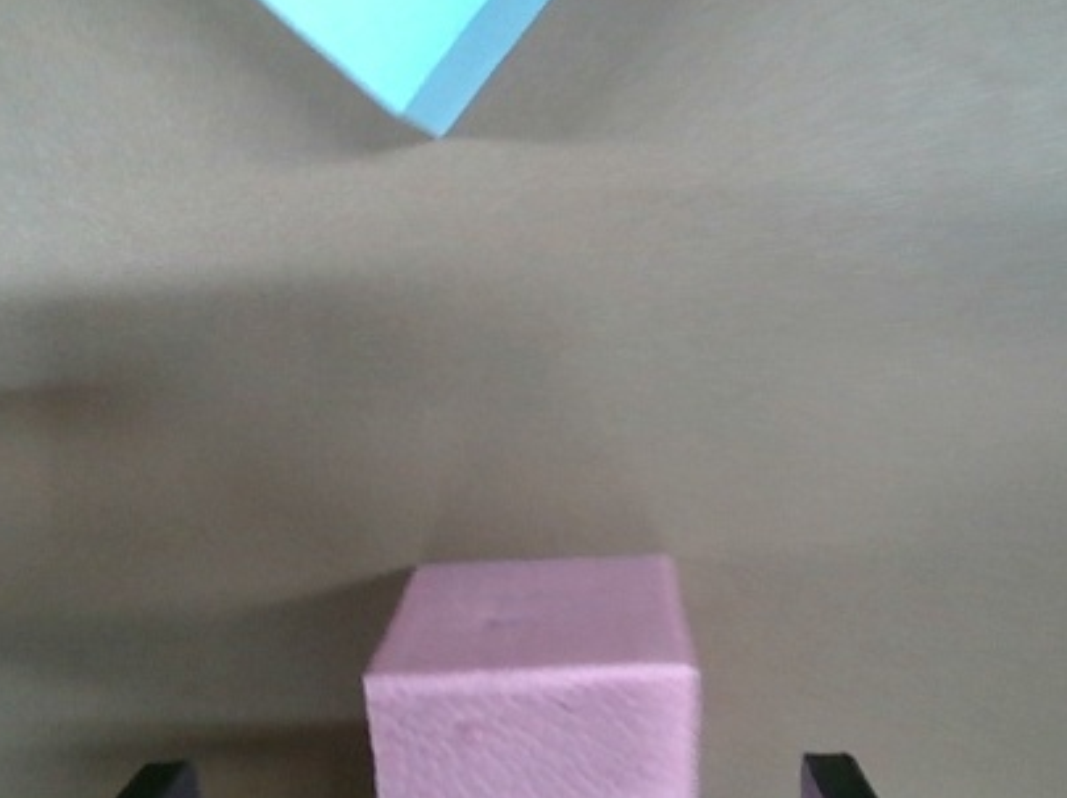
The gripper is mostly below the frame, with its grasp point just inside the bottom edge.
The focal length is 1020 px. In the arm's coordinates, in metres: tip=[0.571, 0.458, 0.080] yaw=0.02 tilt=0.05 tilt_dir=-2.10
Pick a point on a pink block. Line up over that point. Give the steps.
Pink block: at (530, 688)
Spot straight below the gripper: (508, 737)
Offset right in the image ~ 0.003 m
Offset up in the image ~ 0.009 m
Image right, in the arm's axes = (cos(yaw), sin(yaw)) = (cos(0.02), sin(0.02)) = (1.000, 0.020)
Image up, in the arm's axes = (-sin(yaw), cos(yaw)) = (-0.020, 1.000)
Move = offset right * image right + offset up * image up = 0.003 * (1.000, 0.020) + 0.009 * (-0.020, 1.000) = (0.003, 0.009) m
Goal = tip + move = (0.571, 0.458) + (0.003, 0.009) = (0.574, 0.467) m
Length of the move = sqrt(0.003**2 + 0.009**2) = 0.009 m
Lined up to begin with (within 0.02 m)? 0.009 < 0.02, so yes
